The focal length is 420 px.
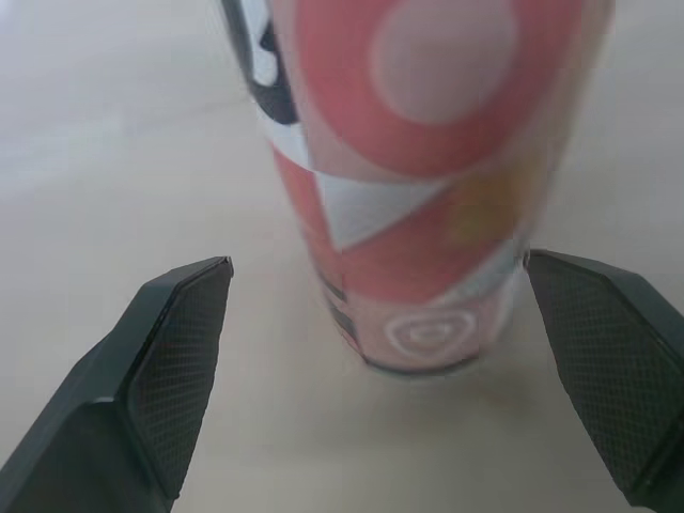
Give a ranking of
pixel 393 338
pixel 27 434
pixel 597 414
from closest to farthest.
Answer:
1. pixel 27 434
2. pixel 597 414
3. pixel 393 338

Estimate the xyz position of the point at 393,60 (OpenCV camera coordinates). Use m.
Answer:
(0.007, -0.028, 0.060)

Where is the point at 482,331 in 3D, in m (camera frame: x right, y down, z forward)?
(0.039, 0.021, 0.118)

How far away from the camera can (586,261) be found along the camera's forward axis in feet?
0.284

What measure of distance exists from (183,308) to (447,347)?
7.4cm

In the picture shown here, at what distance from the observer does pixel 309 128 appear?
6.7 cm

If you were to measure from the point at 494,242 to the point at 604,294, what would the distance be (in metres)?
0.024

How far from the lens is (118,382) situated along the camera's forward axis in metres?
0.056

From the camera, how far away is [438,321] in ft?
0.340

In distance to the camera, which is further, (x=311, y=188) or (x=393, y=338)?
(x=393, y=338)

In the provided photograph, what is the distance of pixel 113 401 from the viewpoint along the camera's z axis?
5.5 cm

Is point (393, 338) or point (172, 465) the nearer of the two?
point (172, 465)

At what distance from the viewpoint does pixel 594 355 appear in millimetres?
75

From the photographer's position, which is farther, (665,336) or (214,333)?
(214,333)

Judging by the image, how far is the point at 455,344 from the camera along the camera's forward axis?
0.116 metres

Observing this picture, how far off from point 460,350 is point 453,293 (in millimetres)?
32

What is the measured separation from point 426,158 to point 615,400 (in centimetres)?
5.1

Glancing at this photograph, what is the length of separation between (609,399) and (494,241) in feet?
0.120

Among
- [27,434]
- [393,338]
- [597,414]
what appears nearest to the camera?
[27,434]

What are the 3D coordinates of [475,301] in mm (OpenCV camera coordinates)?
(32, 11, 103)

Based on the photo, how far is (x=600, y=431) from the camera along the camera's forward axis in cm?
7.4

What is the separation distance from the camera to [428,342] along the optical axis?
0.112m
